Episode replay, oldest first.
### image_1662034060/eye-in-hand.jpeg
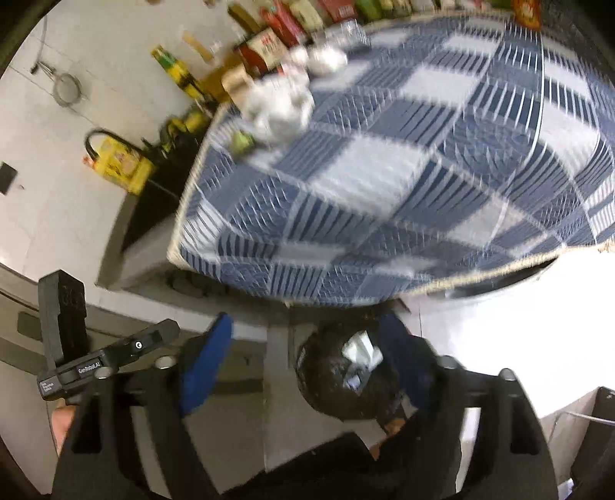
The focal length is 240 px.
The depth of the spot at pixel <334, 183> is 19 centimeters.
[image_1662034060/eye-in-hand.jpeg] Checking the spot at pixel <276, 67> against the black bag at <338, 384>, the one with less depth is the spot at pixel <276, 67>.
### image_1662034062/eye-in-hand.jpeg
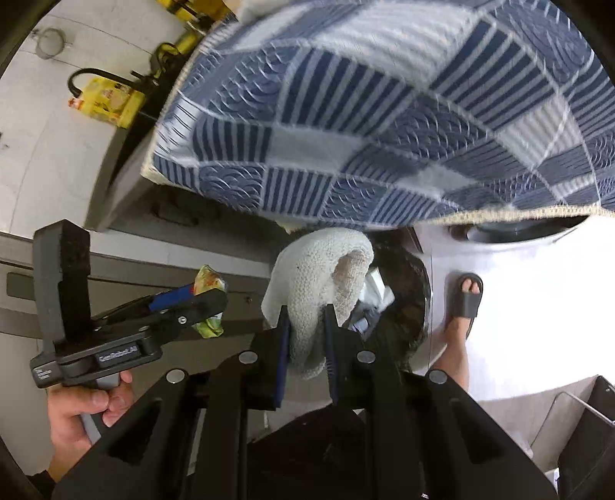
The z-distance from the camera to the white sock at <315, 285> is 13 centimeters.
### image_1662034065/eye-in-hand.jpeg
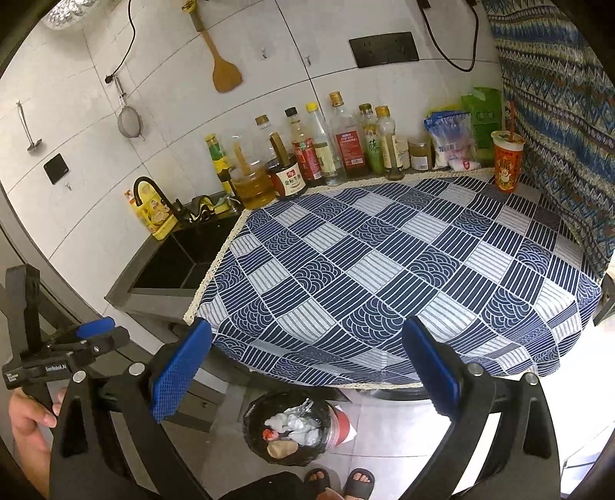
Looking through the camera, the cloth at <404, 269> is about 37 centimeters away.
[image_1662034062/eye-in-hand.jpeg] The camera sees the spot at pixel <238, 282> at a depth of 102 centimeters.
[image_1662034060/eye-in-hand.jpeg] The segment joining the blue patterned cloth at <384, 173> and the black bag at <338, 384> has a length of 51 centimeters.
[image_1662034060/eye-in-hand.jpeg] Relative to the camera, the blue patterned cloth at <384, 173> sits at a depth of 17 centimeters.
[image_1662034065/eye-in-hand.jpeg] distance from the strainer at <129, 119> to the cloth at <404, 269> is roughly 104 centimeters
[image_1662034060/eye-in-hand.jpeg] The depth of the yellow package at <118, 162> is 57 centimeters.
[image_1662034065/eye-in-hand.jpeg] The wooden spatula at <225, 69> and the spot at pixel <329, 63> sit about 31 centimeters from each other.
